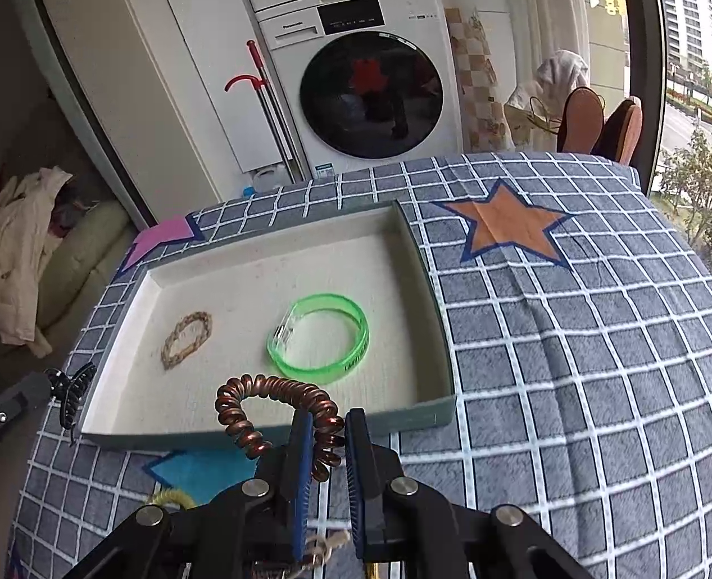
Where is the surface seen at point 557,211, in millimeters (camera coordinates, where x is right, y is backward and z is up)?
(219, -324, 90)

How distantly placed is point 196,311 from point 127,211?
100.4 centimetres

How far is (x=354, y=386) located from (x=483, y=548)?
17.3 centimetres

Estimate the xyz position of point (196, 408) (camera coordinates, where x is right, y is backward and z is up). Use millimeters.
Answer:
(-121, -232, -89)

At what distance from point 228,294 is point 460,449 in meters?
0.249

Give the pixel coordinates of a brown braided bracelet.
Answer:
[167,352]

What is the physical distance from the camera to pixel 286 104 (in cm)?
107.6

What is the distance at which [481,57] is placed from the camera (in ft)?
3.293

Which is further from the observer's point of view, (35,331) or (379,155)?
(379,155)

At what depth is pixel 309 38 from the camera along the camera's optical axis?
91.0cm

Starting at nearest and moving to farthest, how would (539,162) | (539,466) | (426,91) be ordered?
(539,466), (539,162), (426,91)

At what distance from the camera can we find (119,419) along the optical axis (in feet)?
0.784

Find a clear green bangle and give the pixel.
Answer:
(348,362)

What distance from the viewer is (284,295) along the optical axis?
30.2 cm

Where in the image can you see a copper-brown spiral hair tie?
[273,392]

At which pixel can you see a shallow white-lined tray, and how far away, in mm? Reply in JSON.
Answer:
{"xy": [279, 265], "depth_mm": 335}

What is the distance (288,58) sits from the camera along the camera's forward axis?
0.955 metres

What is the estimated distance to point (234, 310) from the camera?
0.302m

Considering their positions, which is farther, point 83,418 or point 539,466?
point 83,418

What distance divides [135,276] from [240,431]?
0.398m

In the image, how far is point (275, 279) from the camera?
321 mm
